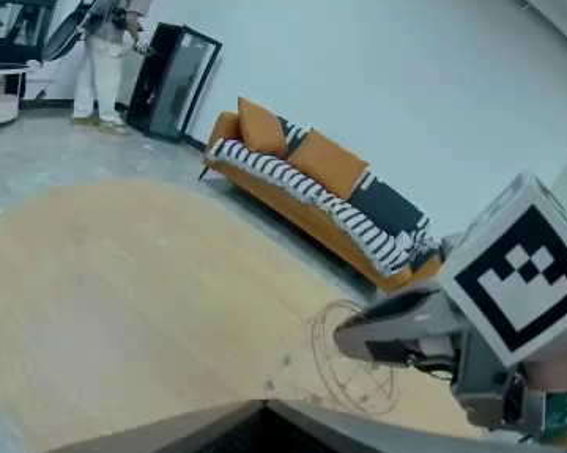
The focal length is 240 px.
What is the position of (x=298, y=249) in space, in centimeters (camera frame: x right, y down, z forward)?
(10.2, 15.0, 158.6)

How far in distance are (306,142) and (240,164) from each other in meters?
0.57

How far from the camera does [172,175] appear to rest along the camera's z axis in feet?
5.23

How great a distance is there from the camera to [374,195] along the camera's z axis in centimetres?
181.6

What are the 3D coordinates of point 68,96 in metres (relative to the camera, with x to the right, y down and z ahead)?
(-2.066, -1.443, 1.799)

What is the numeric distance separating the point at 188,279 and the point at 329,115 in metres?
1.90

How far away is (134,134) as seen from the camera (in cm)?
193.8

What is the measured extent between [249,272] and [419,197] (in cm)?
182.1

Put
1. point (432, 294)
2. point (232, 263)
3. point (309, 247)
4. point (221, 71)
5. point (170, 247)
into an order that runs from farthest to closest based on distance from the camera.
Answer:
point (221, 71)
point (309, 247)
point (232, 263)
point (170, 247)
point (432, 294)

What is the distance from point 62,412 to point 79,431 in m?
0.02

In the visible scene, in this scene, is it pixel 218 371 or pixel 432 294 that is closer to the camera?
pixel 432 294

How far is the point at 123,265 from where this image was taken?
0.853 feet

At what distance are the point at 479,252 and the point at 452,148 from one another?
2.01 m

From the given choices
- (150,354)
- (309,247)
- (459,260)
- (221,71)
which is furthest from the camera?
(221,71)

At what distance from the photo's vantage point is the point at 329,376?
27.7 cm

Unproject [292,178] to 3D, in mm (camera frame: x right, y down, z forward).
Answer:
(55, -297, 1493)

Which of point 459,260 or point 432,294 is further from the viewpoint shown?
point 432,294

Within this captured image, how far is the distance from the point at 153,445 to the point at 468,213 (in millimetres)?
2208

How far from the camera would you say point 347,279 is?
5.261ft

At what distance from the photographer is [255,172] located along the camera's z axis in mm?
1494

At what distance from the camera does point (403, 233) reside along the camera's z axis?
151.3cm

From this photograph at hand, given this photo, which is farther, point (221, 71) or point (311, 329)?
point (221, 71)

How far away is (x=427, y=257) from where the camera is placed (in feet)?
4.32
